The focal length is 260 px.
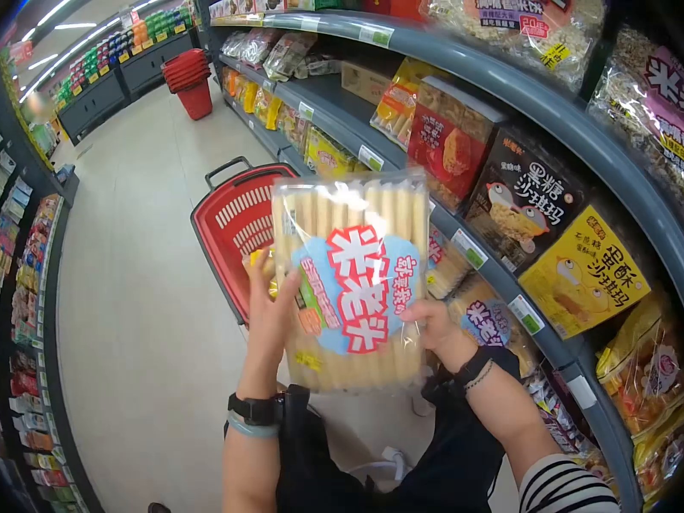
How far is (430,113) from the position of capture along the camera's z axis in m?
0.375

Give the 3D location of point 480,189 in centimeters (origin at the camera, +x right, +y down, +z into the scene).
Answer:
(22.3, -10.8, 37.2)

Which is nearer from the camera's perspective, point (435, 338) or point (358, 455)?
point (435, 338)

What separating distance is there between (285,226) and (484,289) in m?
0.488

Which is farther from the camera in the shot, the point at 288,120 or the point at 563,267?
the point at 288,120

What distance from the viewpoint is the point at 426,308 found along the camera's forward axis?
30.0 cm

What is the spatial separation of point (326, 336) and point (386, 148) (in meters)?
0.437

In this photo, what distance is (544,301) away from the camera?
334mm

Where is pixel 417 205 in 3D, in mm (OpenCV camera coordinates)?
(88, -60, 297)

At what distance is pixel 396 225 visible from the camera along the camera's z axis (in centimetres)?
29.7

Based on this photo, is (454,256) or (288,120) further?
(288,120)

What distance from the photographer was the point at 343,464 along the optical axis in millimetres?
632

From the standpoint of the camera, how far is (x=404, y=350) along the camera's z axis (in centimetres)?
31.9

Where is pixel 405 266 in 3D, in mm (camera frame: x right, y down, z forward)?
(72, 11, 291)

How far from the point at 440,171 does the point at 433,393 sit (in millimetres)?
366

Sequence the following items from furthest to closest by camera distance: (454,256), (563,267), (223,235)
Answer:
1. (223,235)
2. (454,256)
3. (563,267)

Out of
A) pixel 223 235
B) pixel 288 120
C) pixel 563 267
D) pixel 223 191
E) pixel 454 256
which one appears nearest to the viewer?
pixel 563 267

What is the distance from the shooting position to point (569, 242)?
0.256 m

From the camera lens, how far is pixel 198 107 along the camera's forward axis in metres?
1.279

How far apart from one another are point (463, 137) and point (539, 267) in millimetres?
233

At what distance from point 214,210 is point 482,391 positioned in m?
0.751

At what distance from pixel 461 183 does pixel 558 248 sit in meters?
0.198

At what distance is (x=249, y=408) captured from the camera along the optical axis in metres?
0.261
